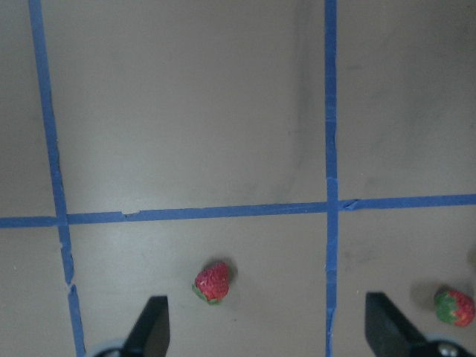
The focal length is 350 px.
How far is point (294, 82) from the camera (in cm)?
29.0
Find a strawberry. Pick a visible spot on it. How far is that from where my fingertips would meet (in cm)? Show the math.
Where the fingertips would meet: at (265, 304), depth ≈ 16.0 cm
Strawberry: at (212, 282), depth ≈ 29.6 cm
Forward = object depth - fingertip depth = 29.6 - 16.0 = 13.6 cm
Right of the fingertips ≈ -3.5 cm
Down from the fingertips ≈ 3.1 cm
Distance = √(forward² + right² + down²) = √(13.6² + (-3.5)² + 3.1²) = 14.4 cm
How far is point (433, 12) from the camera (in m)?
0.281
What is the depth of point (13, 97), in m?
0.290
